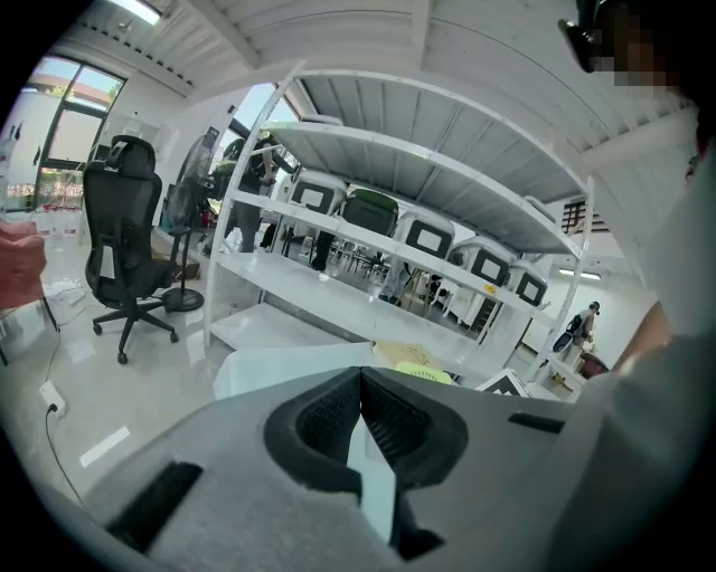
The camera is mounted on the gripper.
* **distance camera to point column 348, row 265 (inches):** 176.3
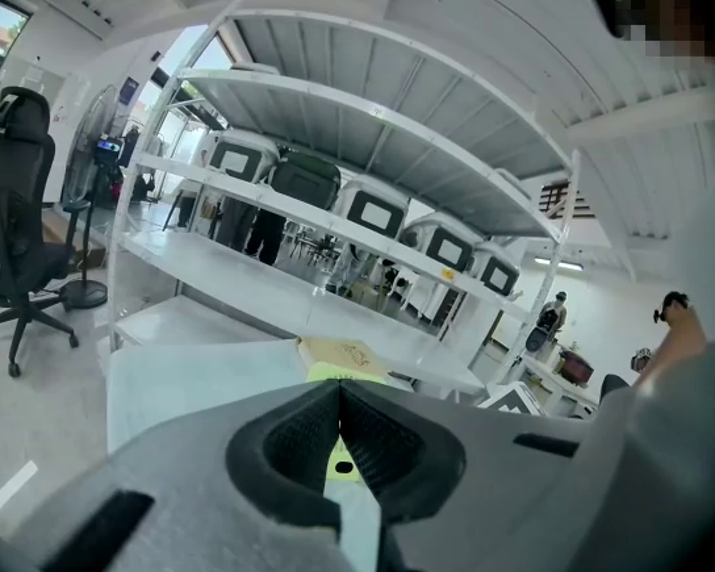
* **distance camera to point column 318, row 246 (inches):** 166.4
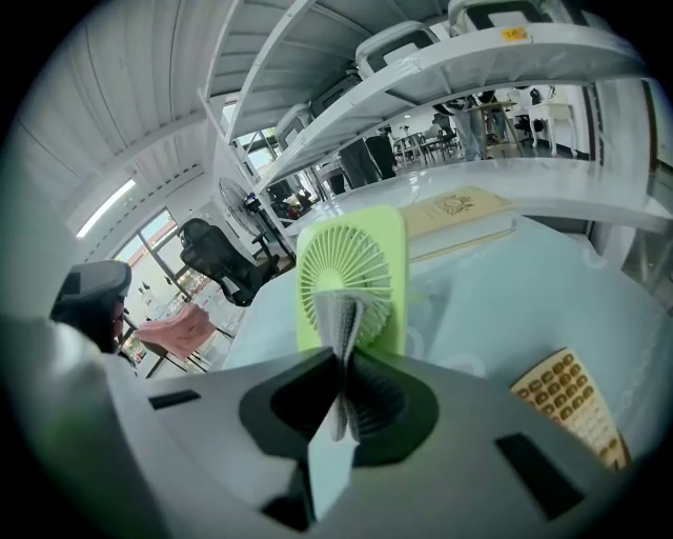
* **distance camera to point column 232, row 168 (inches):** 121.1
